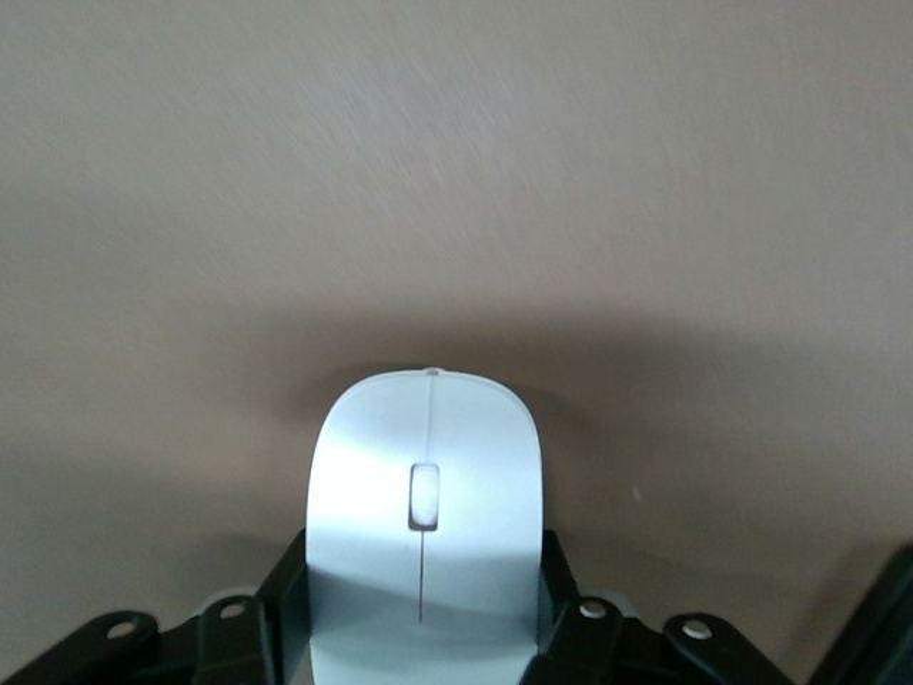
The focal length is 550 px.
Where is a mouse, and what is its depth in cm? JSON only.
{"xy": [422, 524], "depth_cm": 13.4}
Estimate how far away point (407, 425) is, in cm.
13.6
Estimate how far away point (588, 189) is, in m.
0.14
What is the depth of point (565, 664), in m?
0.09
